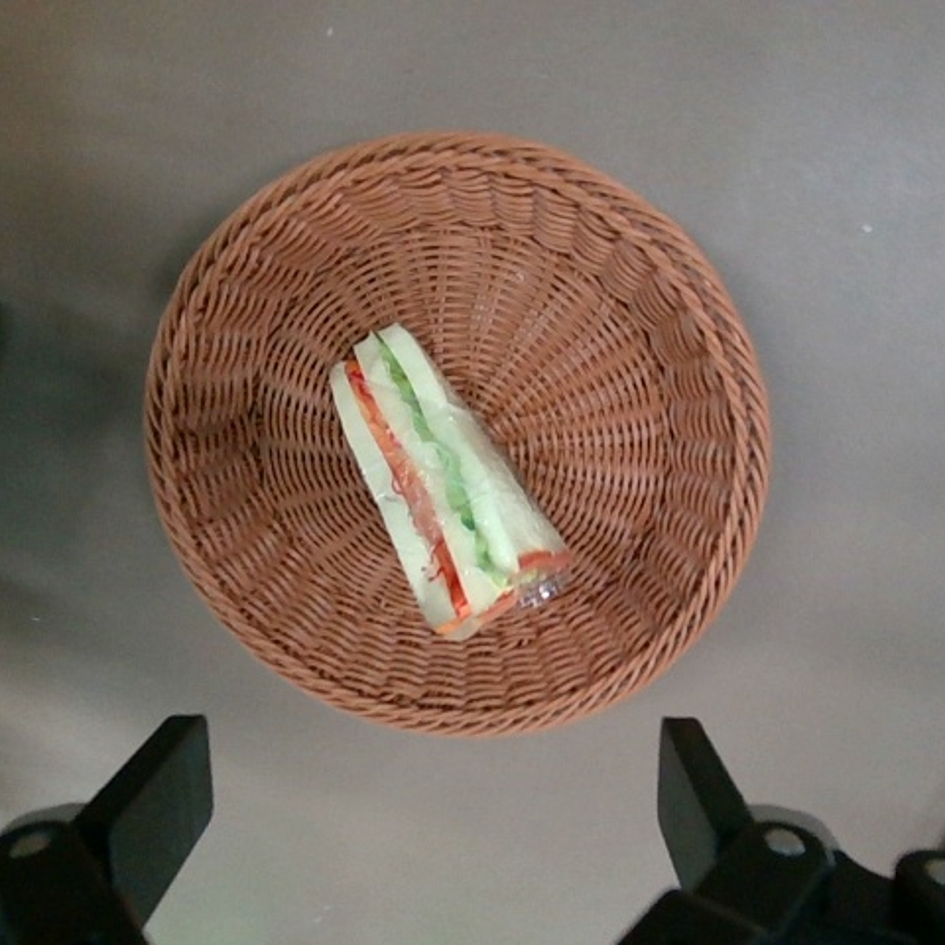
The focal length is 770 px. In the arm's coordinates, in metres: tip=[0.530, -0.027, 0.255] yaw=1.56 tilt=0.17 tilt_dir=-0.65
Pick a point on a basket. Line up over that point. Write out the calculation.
Basket: pixel (237, 296)
Going straight down, the gripper lands at: (504, 492)
Offset right in the image ≈ -0.129 m
Offset up in the image ≈ 0.078 m
Image right, in the arm's axes = (cos(yaw), sin(yaw)) = (cos(1.56), sin(1.56)) = (0.011, 1.000)
Image up, in the arm's axes = (-sin(yaw), cos(yaw)) = (-1.000, 0.011)
Move = offset right · image right + offset up · image up = -0.129 · (0.011, 1.000) + 0.078 · (-1.000, 0.011) = (-0.079, -0.128) m
Goal = tip + move = (0.530, -0.027) + (-0.079, -0.128) = (0.451, -0.155) m
Distance to move = √((-0.079)² + (-0.128)²) = 0.150 m
Lined up already (within 0.02 m)? 0.150 ≥ 0.02, so no
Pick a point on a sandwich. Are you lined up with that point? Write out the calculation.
Sandwich: pixel (443, 483)
Going straight down, the gripper lands at: (504, 492)
Offset right in the image ≈ -0.025 m
Offset up in the image ≈ 0.004 m
Image right, in the arm's axes = (cos(yaw), sin(yaw)) = (cos(1.56), sin(1.56)) = (0.011, 1.000)
Image up, in the arm's axes = (-sin(yaw), cos(yaw)) = (-1.000, 0.011)
Move = offset right · image right + offset up · image up = -0.025 · (0.011, 1.000) + 0.004 · (-1.000, 0.011) = (-0.004, -0.025) m
Goal = tip + move = (0.530, -0.027) + (-0.004, -0.025) = (0.526, -0.052) m
Distance to move = √((-0.004)² + (-0.025)²) = 0.025 m
Lined up (within 0.02 m)? 0.025 ≥ 0.02, so no
